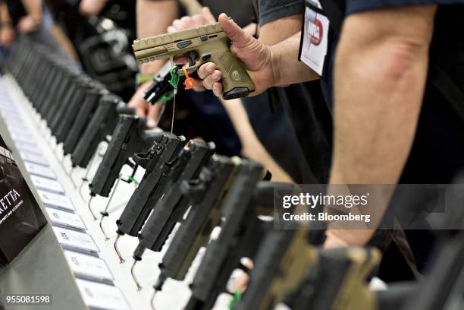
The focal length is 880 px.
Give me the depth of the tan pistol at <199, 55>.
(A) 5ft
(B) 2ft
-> (A) 5ft
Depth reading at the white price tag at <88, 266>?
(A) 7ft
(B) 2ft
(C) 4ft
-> (C) 4ft
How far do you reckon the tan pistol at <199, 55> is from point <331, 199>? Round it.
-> 1ft
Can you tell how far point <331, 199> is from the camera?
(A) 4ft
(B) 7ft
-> (A) 4ft
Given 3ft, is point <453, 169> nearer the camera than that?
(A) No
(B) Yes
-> (A) No
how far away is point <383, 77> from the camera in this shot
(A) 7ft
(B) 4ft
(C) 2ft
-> (B) 4ft
